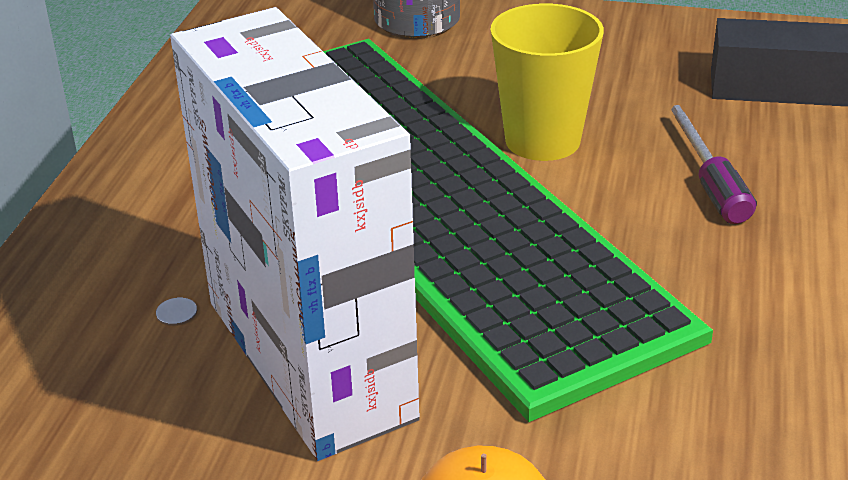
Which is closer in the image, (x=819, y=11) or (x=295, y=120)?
(x=295, y=120)

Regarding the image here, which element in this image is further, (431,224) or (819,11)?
(819,11)

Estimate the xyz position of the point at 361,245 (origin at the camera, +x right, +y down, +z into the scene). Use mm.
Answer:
(-31, 3, 643)

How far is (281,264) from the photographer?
2.147ft

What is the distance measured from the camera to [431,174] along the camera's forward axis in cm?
90.4

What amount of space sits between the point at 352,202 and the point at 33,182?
0.781m

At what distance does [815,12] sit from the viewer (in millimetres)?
2783

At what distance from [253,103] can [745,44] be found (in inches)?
18.81

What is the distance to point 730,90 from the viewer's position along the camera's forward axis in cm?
100.5

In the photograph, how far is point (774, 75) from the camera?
992 mm

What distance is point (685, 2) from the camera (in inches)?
111.62

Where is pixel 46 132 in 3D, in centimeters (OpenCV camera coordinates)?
(-38.5, -11.0, 133.3)

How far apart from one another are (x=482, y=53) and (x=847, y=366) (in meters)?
0.439

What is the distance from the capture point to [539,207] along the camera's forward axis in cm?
86.9

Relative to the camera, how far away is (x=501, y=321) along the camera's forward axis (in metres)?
0.775

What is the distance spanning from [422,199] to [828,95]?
0.340 metres

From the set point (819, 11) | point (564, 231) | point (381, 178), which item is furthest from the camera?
point (819, 11)

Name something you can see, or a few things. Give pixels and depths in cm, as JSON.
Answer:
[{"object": "cup", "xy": [545, 80], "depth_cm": 89.7}, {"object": "screwdriver", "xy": [719, 178], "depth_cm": 88.0}]
